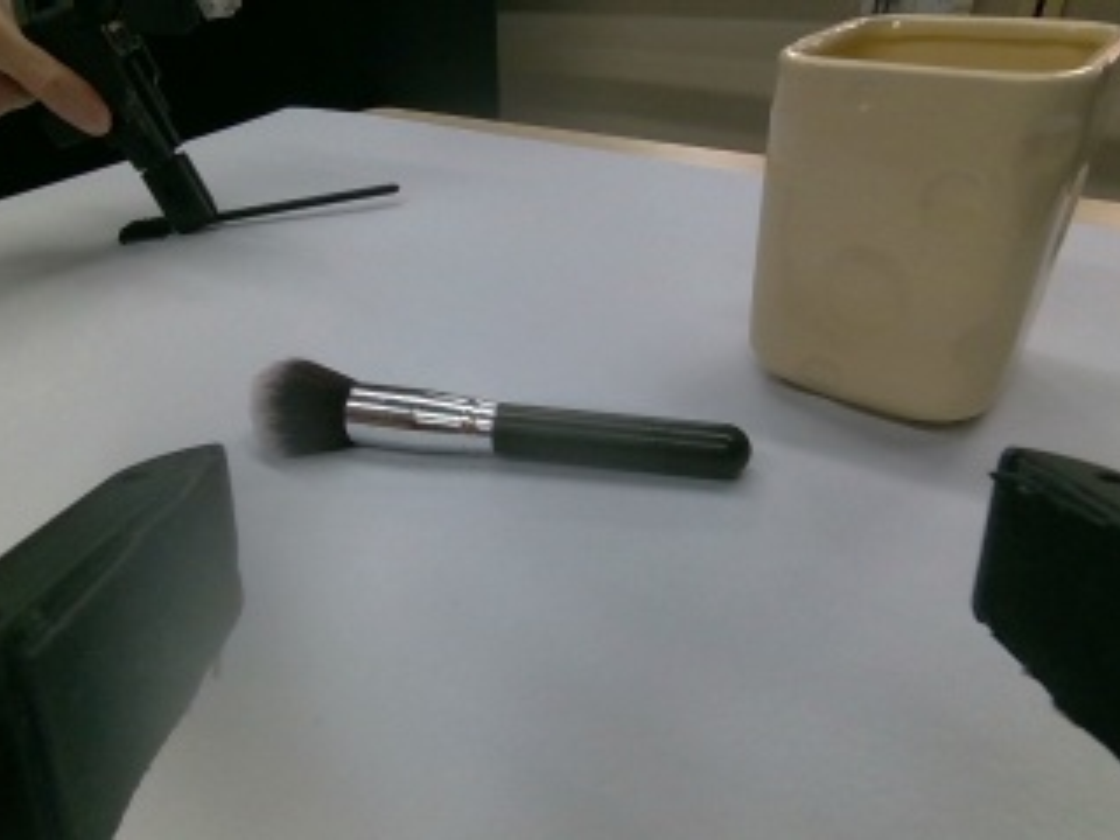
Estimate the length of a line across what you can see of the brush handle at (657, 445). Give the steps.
True span ≈ 7.8 cm
Endpoints: (494, 429), (748, 454)
Span in the image = sqrt((748 - 494)^2 + (454 - 429)^2) = 255 px
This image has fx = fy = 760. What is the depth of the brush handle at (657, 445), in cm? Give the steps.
Distance from the camera = focal length * true span / span in the image = 760 * 7.8 / 255 = 23.2 cm
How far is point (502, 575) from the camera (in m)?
0.209
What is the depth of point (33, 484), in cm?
25.7
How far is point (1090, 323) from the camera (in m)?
0.293
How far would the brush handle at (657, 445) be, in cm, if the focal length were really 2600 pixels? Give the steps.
Distance from the camera = focal length * true span / span in the image = 2600 * 7.8 / 255 = 79.5 cm
